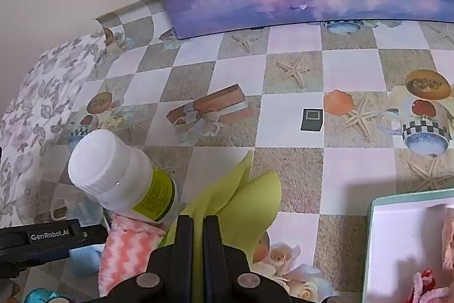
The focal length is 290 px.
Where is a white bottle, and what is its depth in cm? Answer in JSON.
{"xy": [116, 173], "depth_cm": 20.5}
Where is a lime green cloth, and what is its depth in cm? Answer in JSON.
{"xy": [244, 205], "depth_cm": 14.3}
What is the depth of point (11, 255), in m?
0.15
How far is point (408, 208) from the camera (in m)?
0.17
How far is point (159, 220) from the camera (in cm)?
26.0
